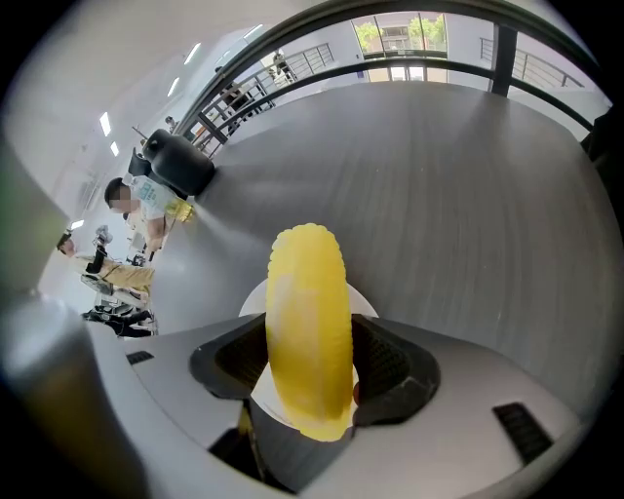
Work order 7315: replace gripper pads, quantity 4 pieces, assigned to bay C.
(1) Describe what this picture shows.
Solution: A gripper with black fingers holds up a yellow corn cob over a round white object on a dark grey tabletop, with people and a railing in the background of a bright indoor space.
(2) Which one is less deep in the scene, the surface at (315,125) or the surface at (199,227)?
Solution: surface at (315,125)
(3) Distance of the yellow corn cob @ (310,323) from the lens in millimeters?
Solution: 69
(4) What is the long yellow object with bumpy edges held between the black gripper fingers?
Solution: It looks like a corn cob, possibly a toy one.
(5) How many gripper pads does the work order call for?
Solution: 4 pieces
